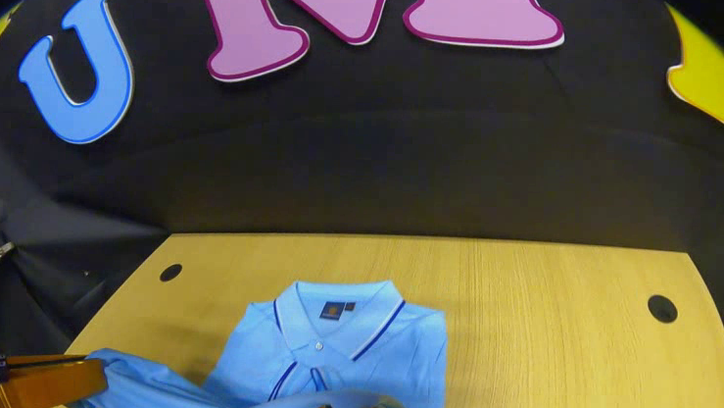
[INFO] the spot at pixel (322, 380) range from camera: 28.1 centimeters
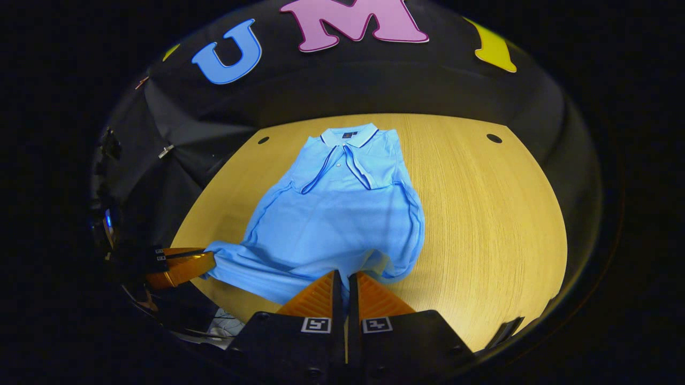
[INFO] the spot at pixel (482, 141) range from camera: 35.6 centimeters
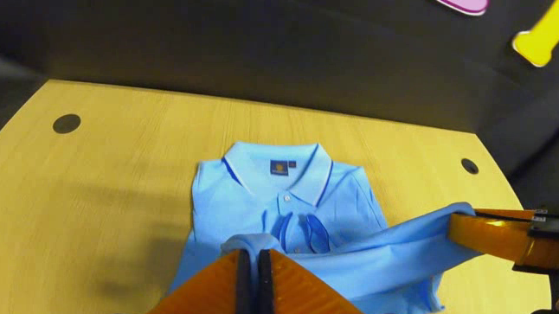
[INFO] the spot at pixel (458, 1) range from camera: 28.2 centimeters
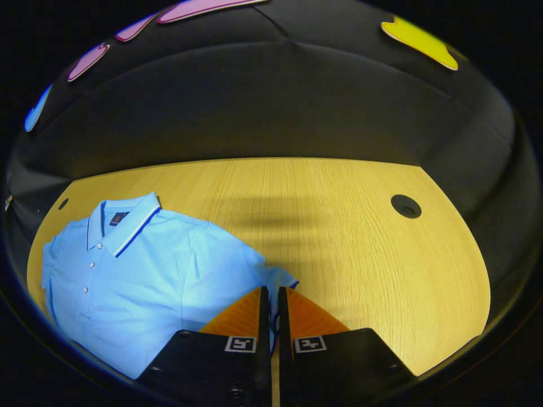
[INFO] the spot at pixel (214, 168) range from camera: 32.3 centimeters
